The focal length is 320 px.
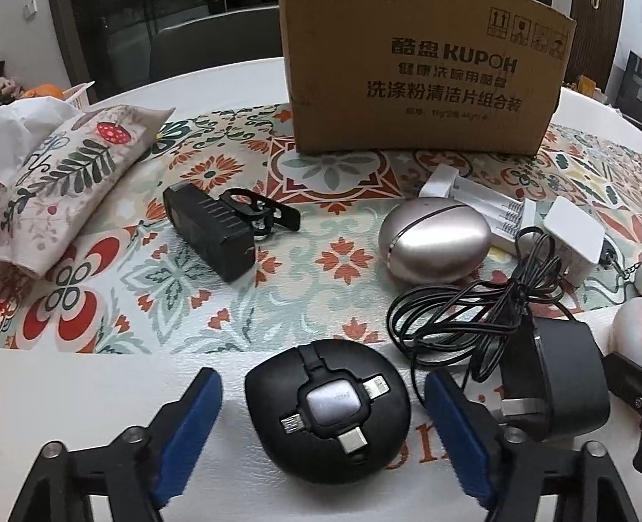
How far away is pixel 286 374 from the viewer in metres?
0.10

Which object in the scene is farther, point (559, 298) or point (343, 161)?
point (343, 161)

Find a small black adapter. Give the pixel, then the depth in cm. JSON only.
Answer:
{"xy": [213, 232], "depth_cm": 14.4}

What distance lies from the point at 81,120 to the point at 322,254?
0.25 metres

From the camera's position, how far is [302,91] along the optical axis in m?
0.19

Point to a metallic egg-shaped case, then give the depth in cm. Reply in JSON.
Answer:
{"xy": [434, 240], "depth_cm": 13.8}

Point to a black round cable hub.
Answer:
[328, 418]

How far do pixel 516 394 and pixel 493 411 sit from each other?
0.042ft

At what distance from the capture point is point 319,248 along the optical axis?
0.17 meters

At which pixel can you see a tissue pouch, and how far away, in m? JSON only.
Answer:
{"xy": [64, 181], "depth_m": 0.171}

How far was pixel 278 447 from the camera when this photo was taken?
0.281 ft

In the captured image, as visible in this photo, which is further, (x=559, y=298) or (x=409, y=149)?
(x=409, y=149)

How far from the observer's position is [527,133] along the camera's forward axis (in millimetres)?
221

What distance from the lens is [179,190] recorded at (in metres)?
0.17

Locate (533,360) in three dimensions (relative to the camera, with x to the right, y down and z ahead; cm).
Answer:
(8.1, 3.6, 9.6)

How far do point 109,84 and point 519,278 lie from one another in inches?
73.74

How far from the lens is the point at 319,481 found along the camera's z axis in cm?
8.2

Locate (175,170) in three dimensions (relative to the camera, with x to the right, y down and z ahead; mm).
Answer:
(-123, -78, 240)

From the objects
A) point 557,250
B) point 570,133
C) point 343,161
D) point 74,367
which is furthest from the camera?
point 570,133

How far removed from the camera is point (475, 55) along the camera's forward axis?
16.8 cm

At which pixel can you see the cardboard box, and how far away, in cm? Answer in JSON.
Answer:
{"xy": [424, 73], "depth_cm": 17.9}

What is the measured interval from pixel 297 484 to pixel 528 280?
5.04 inches
